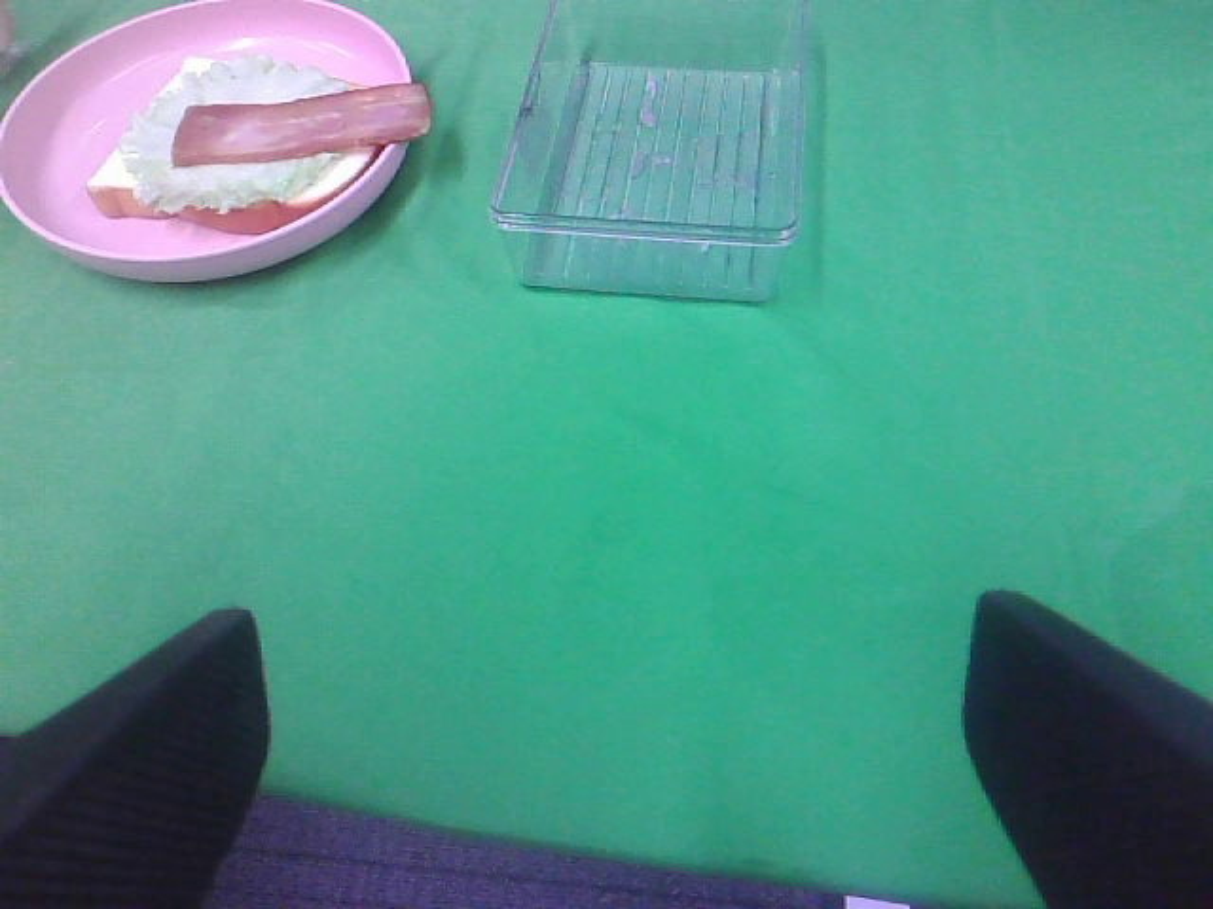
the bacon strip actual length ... 11.7 centimetres
